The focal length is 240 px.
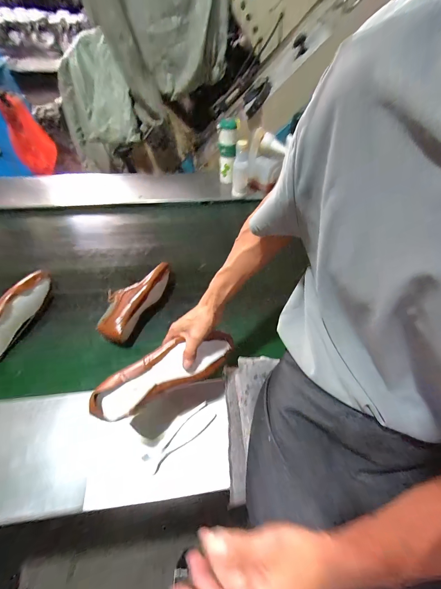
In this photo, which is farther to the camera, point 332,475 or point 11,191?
point 11,191

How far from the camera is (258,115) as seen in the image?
3.563ft

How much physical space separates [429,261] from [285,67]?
1215mm

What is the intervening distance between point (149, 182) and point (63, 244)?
50.3cm

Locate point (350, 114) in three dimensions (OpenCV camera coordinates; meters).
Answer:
(0.106, -0.143, 0.205)

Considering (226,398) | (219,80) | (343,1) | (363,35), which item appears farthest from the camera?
(219,80)

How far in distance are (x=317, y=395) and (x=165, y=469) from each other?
1.125 ft

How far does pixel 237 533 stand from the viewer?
238mm

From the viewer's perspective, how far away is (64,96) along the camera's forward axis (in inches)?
48.65

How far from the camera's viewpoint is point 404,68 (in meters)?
0.17

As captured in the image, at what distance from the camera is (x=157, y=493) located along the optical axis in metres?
0.45

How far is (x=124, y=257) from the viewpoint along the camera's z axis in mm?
912

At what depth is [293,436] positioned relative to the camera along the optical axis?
369 mm

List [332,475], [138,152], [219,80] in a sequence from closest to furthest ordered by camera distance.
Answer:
[332,475], [219,80], [138,152]

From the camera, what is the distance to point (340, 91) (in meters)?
0.21

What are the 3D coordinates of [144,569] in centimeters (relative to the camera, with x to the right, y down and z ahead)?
(-31.9, 115.9, 95.2)

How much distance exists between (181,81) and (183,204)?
599mm

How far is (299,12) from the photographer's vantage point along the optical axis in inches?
45.38

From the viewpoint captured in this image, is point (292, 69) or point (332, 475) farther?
point (292, 69)

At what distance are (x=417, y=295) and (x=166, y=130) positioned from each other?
4.575ft

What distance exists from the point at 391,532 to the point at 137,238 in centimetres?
98.2

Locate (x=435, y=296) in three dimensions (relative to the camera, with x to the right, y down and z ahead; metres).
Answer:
(0.183, 0.004, 0.197)
